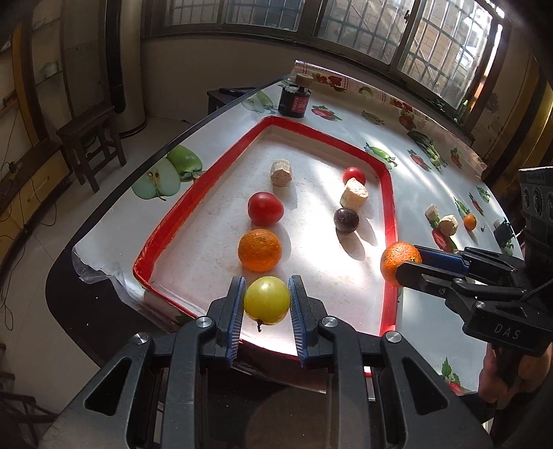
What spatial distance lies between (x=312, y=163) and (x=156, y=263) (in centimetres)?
23.8

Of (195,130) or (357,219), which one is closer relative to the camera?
(357,219)

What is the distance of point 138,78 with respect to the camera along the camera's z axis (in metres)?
1.234

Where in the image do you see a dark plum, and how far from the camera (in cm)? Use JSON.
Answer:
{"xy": [345, 220], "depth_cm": 20.9}

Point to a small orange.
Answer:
(470, 221)

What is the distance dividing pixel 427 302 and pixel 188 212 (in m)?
0.287

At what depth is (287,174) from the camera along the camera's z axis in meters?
0.237

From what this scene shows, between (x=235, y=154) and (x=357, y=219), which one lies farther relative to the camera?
(x=235, y=154)

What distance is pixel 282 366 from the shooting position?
0.118 m

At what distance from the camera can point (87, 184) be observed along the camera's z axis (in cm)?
110.3

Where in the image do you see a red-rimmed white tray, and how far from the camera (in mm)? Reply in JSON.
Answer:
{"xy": [325, 137], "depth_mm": 304}

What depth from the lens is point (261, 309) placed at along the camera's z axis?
10.7cm

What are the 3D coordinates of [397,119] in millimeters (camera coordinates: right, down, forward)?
(446, -363, 552)

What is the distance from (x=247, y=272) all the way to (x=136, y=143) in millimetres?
1819

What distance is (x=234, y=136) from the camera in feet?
0.963

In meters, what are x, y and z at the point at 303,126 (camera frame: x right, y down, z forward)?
(0.060, -0.157, 0.303)

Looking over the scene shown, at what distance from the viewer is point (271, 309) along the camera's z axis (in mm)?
106

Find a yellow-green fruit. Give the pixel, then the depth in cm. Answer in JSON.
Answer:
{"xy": [266, 299], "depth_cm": 10.7}

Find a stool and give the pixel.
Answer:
(86, 122)

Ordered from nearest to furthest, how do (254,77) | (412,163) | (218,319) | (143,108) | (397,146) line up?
(218,319) → (412,163) → (397,146) → (254,77) → (143,108)

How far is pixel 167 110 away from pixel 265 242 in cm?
205.2

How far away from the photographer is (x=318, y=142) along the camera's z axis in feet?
1.022
